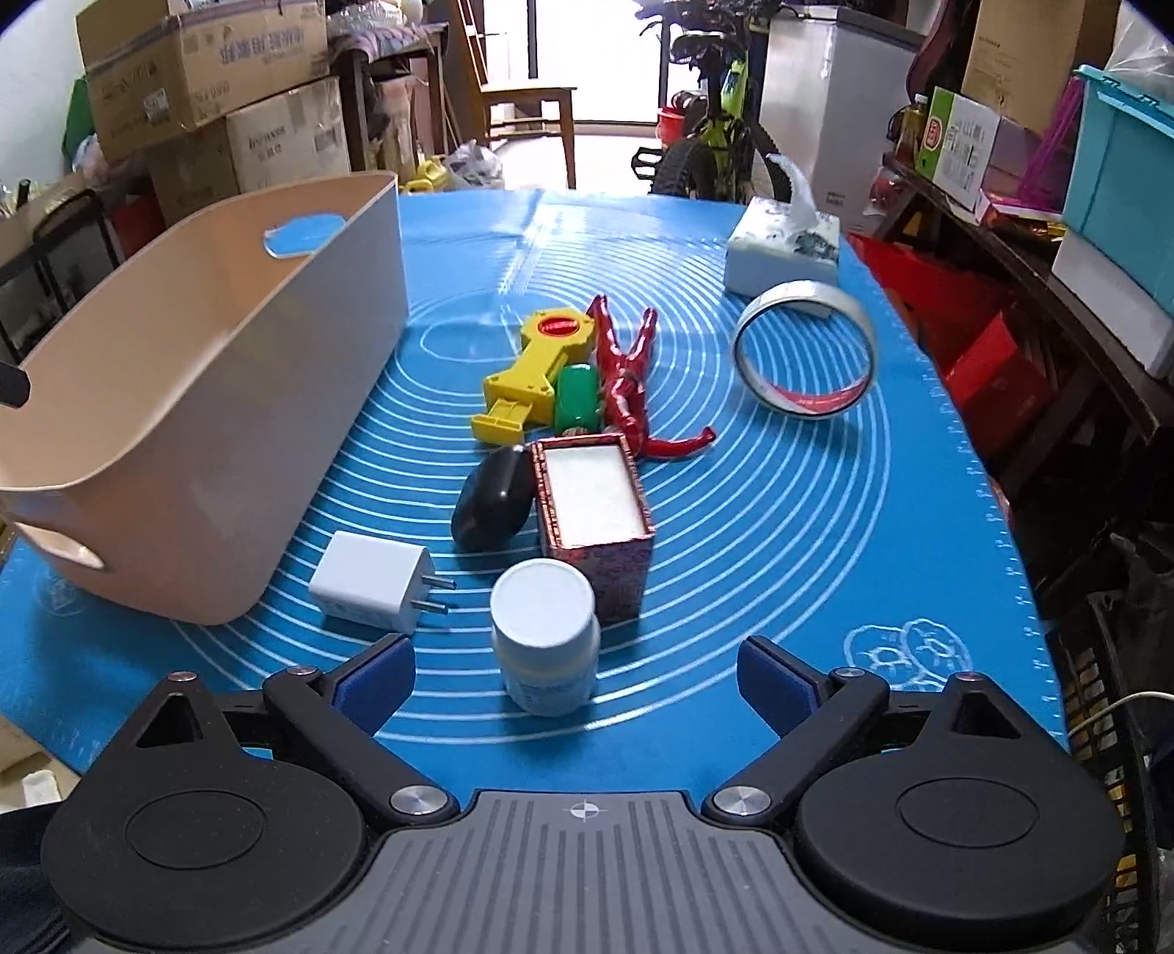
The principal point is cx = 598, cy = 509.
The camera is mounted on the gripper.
Query: What are the camera-frame x, y, z coordinates of the white bottle, in millimeters? The axes are x right, y down, z forward.
Result: (-12, 35, 159)
Query: xyz of the white charger plug relative to the camera, in millimeters, axes x right, y down, z forward.
Result: (-87, 30, 210)
Query: Find the yellow toy in the camera frame (x right, y down, z forward) and report its coordinates in millimeters.
Result: (-28, -79, 297)
Query: Relative to the camera, what is the 3D location of the green cylinder? Give three values in millimeters along the axes x right, y down, z forward.
Result: (-4, -61, 284)
